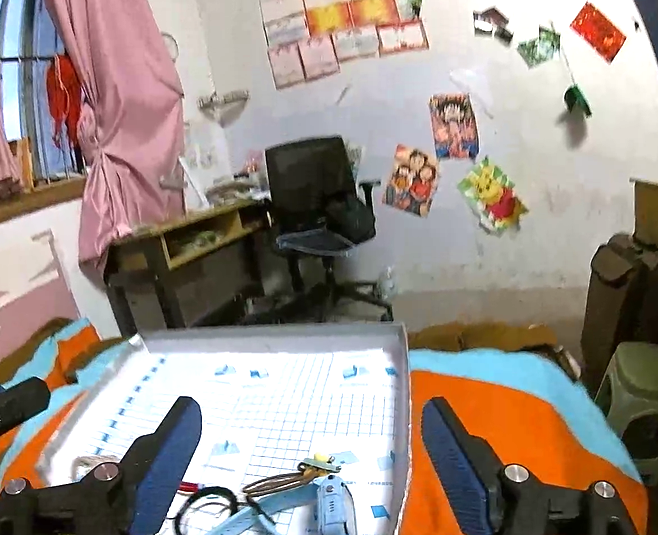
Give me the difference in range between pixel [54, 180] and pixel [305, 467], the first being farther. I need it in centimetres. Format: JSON {"estimate_cm": 79.2}
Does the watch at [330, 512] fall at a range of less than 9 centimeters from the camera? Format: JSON {"estimate": false}
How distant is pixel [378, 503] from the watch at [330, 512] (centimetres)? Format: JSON {"estimate_cm": 4.9}
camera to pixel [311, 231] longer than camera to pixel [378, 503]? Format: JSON {"estimate": true}
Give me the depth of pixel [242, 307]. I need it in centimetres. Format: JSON {"estimate_cm": 210.8}
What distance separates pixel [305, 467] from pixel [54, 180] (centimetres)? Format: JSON {"estimate_cm": 141.7}
